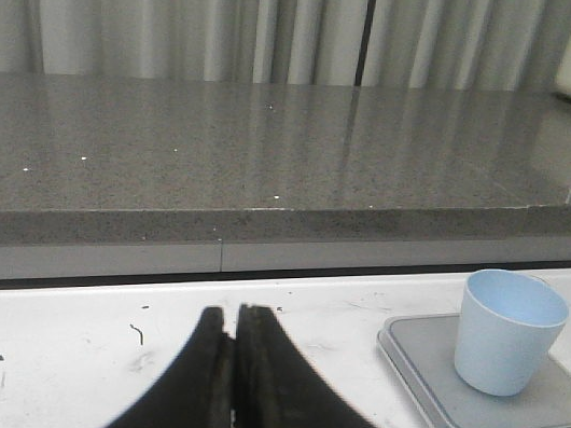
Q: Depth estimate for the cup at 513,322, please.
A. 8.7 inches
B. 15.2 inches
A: B
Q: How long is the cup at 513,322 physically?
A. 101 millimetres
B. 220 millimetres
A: A
